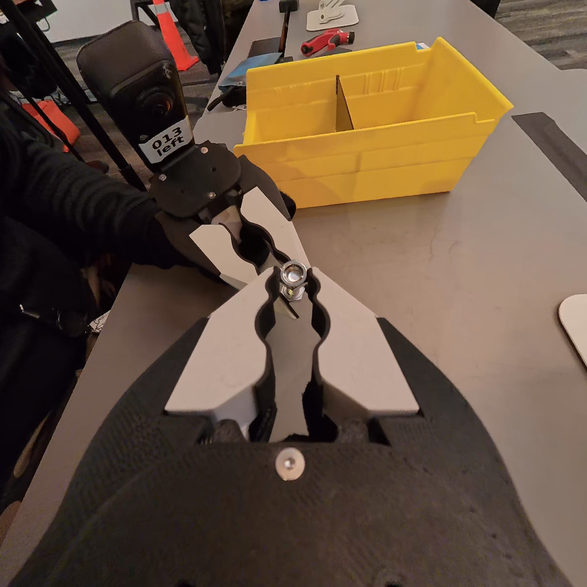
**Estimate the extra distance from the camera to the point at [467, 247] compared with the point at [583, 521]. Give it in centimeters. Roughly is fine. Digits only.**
12

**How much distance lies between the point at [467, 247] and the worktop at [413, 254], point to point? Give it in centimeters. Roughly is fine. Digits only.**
6

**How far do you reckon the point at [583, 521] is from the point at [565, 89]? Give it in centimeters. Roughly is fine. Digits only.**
64

